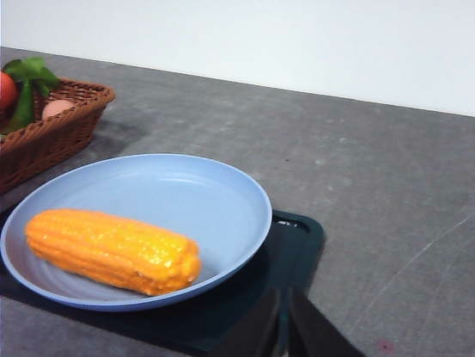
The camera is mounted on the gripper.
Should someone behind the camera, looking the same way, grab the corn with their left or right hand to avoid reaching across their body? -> left
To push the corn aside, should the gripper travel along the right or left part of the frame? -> left
